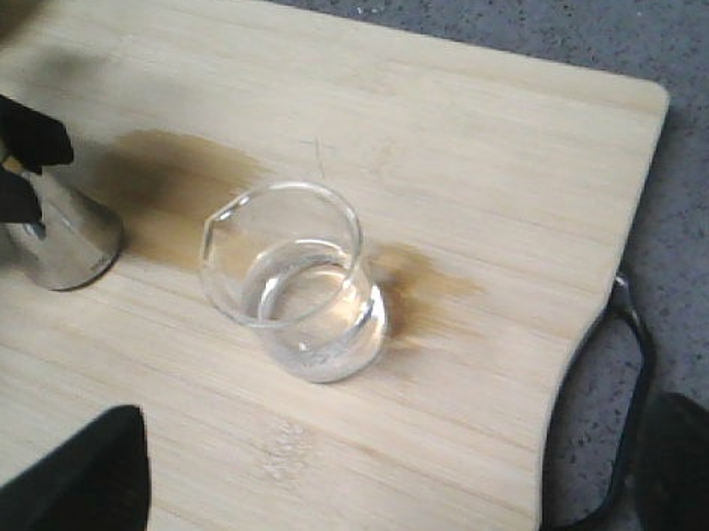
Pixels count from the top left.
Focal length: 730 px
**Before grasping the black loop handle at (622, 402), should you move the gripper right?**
Yes.

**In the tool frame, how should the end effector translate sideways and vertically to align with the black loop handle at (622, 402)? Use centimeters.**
Right by 7.8 centimeters / down by 6.8 centimeters.

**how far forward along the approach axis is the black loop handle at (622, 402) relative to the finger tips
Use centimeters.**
12.2 centimeters.

